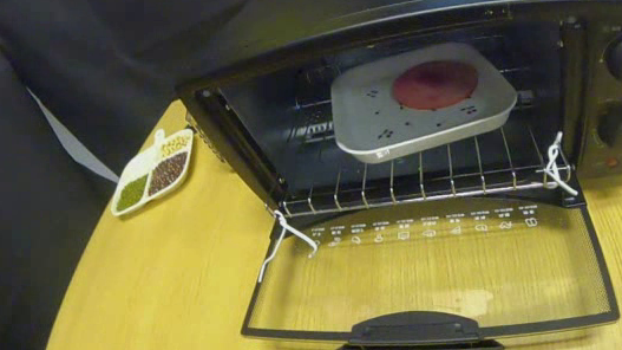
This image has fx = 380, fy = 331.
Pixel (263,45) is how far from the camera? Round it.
0.23 m.
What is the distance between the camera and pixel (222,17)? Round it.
0.64 m.
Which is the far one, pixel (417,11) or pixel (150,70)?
Pixel (150,70).
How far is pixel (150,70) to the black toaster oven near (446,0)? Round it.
0.70 m.
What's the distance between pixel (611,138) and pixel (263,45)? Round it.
0.25 m.
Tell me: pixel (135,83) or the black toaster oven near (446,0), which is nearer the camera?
The black toaster oven near (446,0).
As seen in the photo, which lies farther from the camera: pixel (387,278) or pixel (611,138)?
Pixel (387,278).
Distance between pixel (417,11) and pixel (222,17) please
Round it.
0.56 m.
